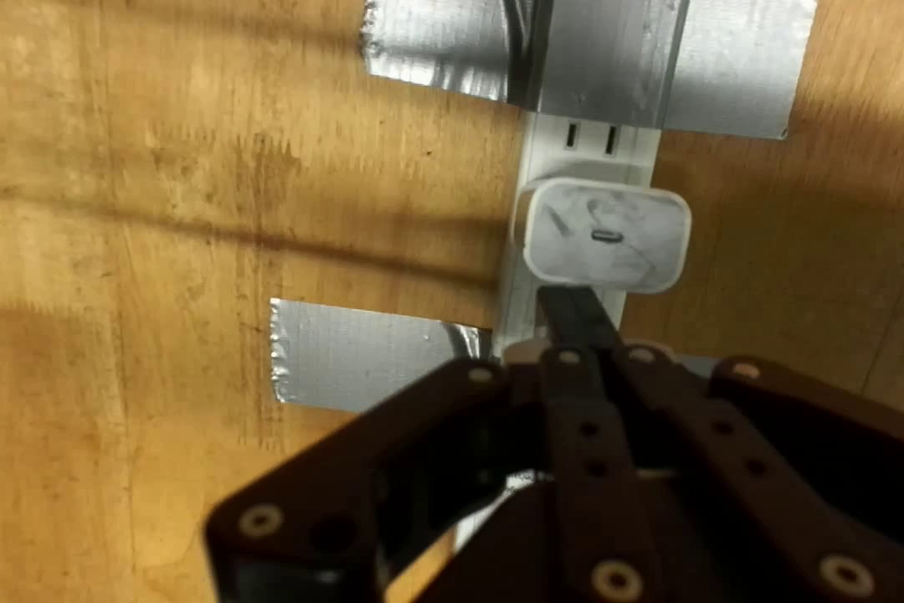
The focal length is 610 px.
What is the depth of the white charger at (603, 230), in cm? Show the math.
Real size ≈ 2.8 cm
Opposite edges: (595, 288), (610, 183)
Apparent size = √((610 - 595)² + (288 - 183)²) = 106 px
Depth = focal length × real size / apparent size = 610 × 2.8 / 106 = 16.1 cm
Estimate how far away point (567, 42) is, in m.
0.188
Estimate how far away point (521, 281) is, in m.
0.213
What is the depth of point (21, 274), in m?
0.257
